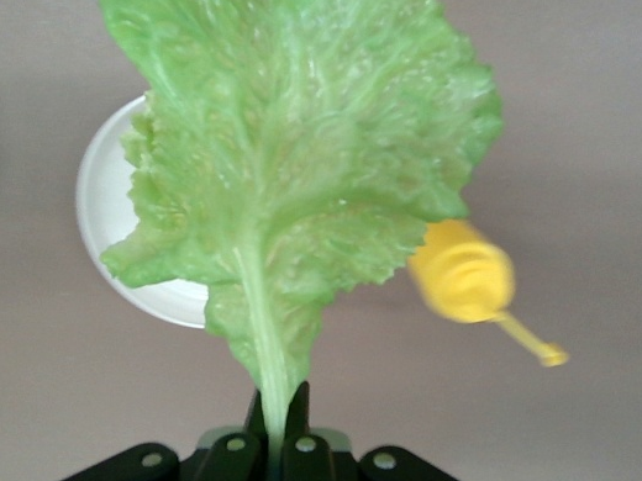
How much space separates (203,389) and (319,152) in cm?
38.0

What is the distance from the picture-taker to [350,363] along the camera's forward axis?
1.492ft

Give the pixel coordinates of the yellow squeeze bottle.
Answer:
(463,280)

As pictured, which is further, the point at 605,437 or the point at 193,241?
the point at 605,437

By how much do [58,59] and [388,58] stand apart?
0.325 m

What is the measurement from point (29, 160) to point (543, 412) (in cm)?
52.8

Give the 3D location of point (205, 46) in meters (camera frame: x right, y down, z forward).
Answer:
(-0.032, -0.053, 0.130)

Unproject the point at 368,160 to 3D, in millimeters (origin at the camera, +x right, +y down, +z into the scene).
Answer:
(14, -23, 141)

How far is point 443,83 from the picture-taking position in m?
0.139

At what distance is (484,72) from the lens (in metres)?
0.140

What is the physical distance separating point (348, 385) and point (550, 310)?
20.1cm

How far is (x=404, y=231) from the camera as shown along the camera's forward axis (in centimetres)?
15.2

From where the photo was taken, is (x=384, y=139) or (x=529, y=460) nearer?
(x=384, y=139)

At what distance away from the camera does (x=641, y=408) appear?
482mm

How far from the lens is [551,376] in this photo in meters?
0.466

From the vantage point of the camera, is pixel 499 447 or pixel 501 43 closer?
pixel 501 43

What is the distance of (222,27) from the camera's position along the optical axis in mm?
130

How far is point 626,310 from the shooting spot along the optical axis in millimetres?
444
